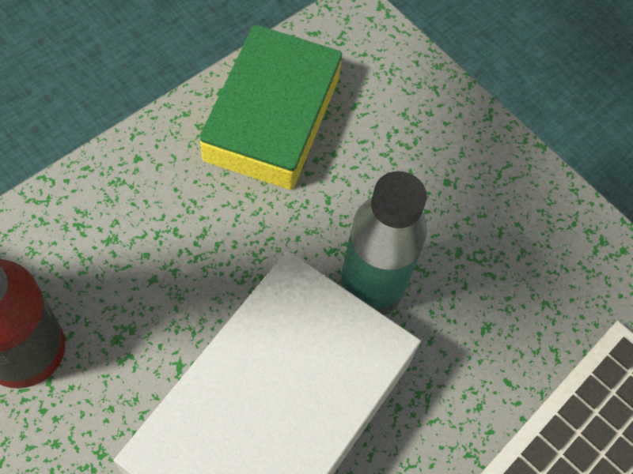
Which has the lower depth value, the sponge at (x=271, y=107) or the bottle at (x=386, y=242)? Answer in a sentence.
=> It looks like the bottle is nearer.
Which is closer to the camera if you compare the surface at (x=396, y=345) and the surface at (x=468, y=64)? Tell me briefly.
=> The surface at (x=396, y=345), I think.
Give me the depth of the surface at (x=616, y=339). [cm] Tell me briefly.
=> 58.4 cm from the camera.
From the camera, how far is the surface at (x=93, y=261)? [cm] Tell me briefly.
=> Around 59.9 cm.
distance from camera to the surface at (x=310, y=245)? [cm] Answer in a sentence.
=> The depth is 61.6 cm.
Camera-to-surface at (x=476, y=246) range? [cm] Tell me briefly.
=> 62.4 cm from the camera.
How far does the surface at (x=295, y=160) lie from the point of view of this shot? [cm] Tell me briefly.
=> Somewhere near 60.8 cm.
